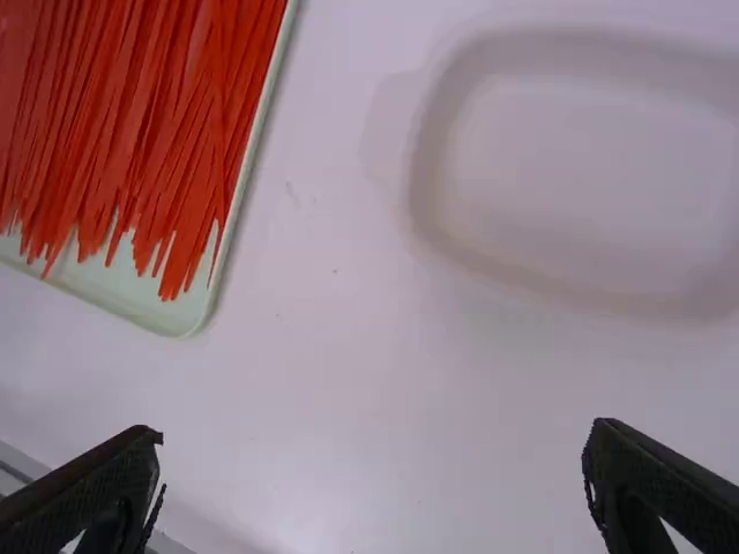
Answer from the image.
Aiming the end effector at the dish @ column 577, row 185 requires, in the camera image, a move up.
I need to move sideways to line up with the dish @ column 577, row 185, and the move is 11.6 centimetres right.
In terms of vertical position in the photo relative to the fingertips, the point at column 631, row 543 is further down.
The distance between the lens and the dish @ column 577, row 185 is 25.6 centimetres.
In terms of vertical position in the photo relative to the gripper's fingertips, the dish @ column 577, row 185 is further up.
